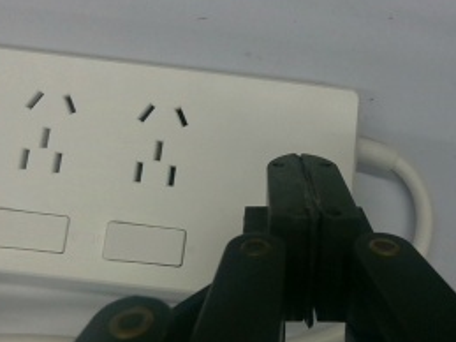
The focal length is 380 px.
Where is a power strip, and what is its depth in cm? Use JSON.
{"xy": [80, 163], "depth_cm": 14.4}
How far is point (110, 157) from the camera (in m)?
0.145
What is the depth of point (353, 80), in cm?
17.8
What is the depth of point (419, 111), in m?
0.177
